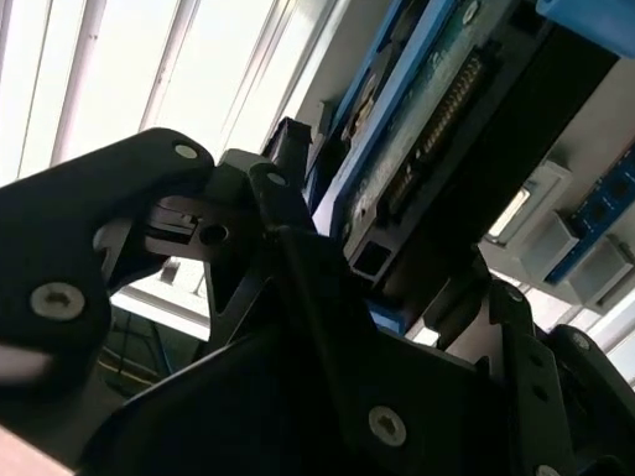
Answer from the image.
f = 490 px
Query: Judging from the image, how far is point (214, 259) from the disk at (463, 106)?
[1] 6 centimetres [2] 2 centimetres [3] 3 centimetres [4] 4 centimetres
Result: [1]
Query: Compute the depth of point (444, 278) in camera coordinates.
[1] 98 centimetres [2] 22 centimetres [3] 47 centimetres [4] 11 centimetres
Result: [4]
Query: Compare point (206, 116) with the disk at (463, 106): which one is closer to the camera?
[1] point (206, 116) [2] the disk at (463, 106)
Result: [2]
